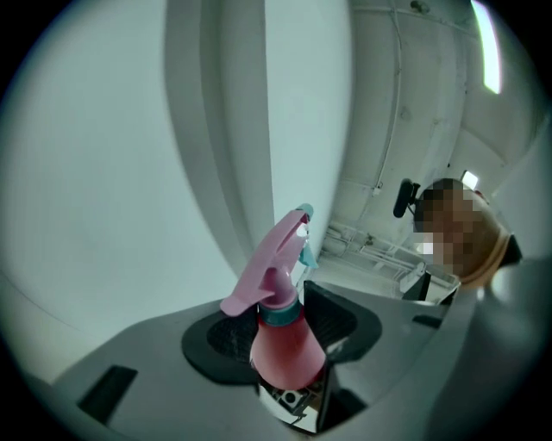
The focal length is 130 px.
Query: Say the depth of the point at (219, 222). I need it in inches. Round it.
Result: About 18 in
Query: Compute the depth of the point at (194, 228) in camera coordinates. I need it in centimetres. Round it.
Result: About 37 cm
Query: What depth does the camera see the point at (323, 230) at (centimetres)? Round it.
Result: About 176 cm
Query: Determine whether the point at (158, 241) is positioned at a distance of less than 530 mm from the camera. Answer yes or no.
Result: Yes
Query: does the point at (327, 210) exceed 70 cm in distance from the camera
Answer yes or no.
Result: Yes
